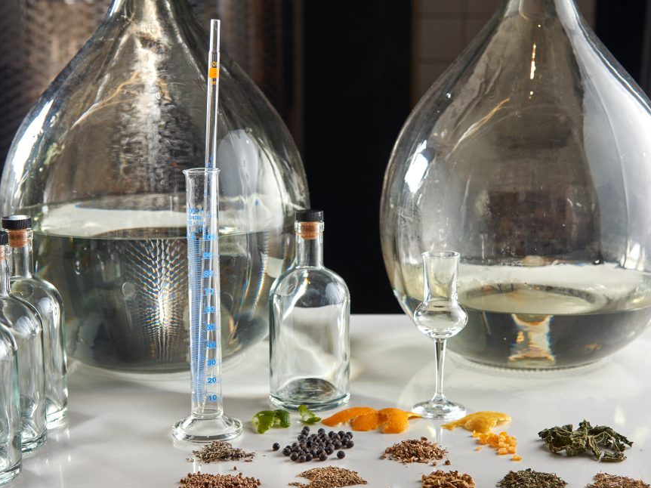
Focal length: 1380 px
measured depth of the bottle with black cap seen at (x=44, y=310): 1.3m.
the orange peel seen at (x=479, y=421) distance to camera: 1.3m.
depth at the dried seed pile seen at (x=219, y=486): 1.2m.
